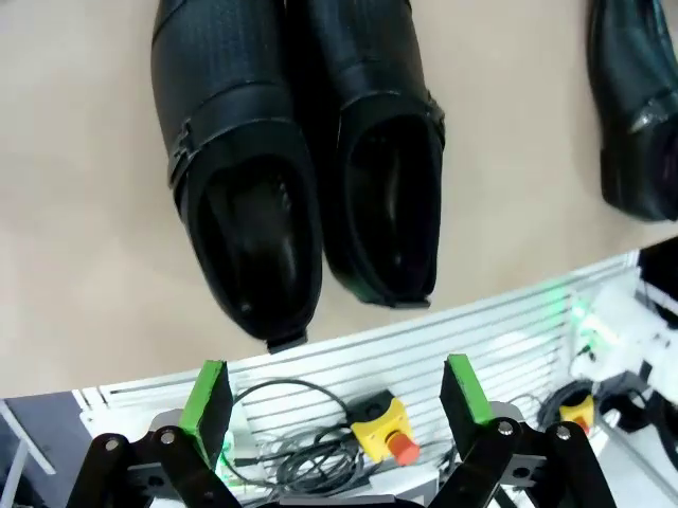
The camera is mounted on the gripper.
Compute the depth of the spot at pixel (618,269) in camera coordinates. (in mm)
623mm
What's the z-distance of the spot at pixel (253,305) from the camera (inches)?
8.0in
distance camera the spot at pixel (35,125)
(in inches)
7.7in
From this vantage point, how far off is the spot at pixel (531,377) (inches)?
26.1in
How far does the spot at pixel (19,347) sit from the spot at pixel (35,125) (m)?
0.187m
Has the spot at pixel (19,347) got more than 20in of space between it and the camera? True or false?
false
